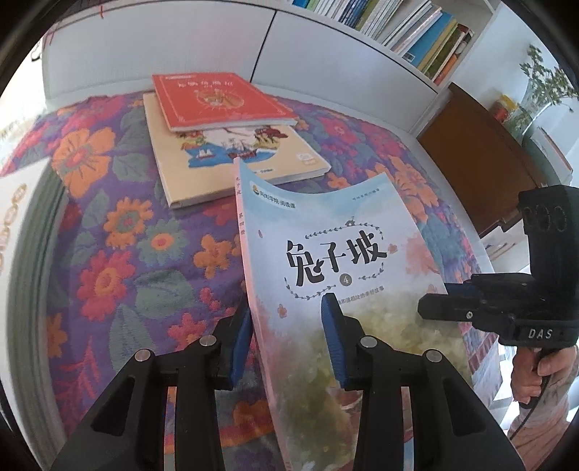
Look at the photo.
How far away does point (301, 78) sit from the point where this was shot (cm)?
38.0
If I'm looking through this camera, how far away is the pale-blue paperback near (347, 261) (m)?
0.167
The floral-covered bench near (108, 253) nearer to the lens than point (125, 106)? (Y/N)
Y
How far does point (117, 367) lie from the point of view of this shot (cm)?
8.9
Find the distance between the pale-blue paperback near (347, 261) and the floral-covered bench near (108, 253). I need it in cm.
17.9
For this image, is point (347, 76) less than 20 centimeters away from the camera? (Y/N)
N
